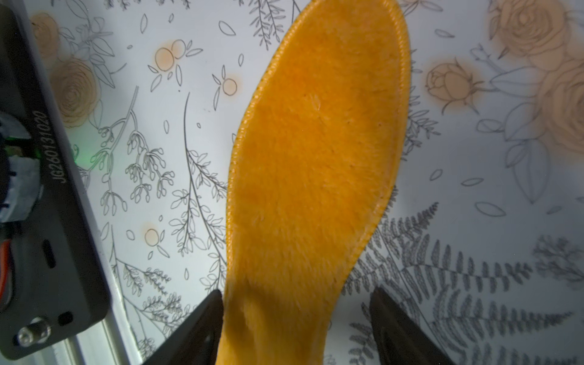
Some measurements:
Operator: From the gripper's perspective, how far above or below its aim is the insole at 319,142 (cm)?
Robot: up by 6.1
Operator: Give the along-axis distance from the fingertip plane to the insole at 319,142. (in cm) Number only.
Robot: 3.1
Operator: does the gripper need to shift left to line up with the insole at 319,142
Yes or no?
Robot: no
